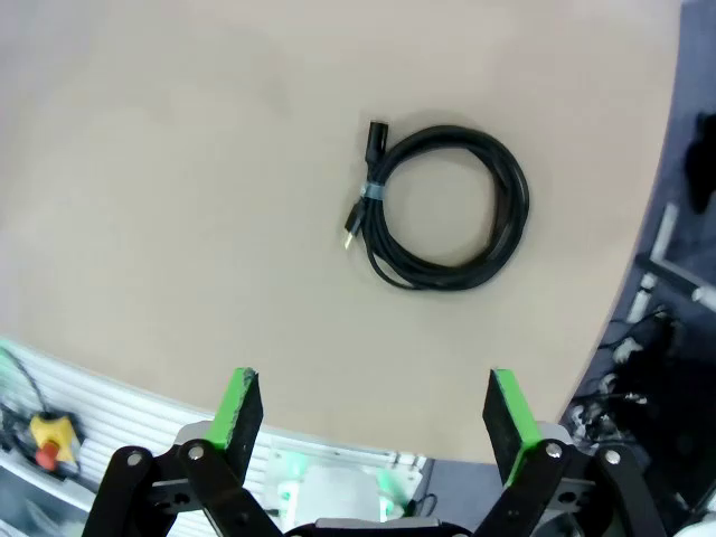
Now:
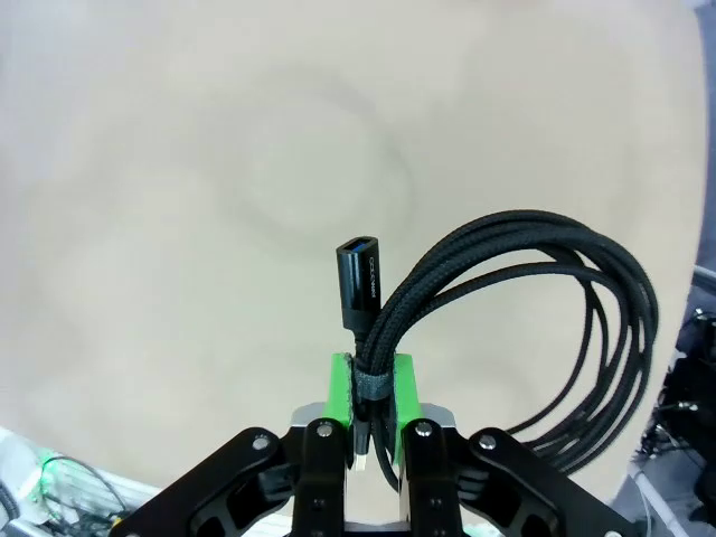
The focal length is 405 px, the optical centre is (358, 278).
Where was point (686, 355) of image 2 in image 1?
[642, 348]
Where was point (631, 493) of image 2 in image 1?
hidden
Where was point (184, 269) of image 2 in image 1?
[116, 121]
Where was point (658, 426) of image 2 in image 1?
[605, 416]
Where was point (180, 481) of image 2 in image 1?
on the gripper
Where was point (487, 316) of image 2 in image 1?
[408, 198]
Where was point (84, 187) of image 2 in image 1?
[46, 46]
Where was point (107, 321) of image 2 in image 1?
[40, 175]
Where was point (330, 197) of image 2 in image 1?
[262, 57]
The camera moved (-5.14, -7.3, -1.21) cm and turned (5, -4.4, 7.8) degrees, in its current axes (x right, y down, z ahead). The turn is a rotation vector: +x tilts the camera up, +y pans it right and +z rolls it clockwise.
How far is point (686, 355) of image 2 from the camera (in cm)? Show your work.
Same point in image 1: (642, 348)
Lens distortion: too large to triangulate
Depth by eye ≈ 105.2 cm
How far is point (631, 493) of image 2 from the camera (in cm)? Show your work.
Same point in image 1: hidden, so can't triangulate
Depth by eye ≈ 120.1 cm
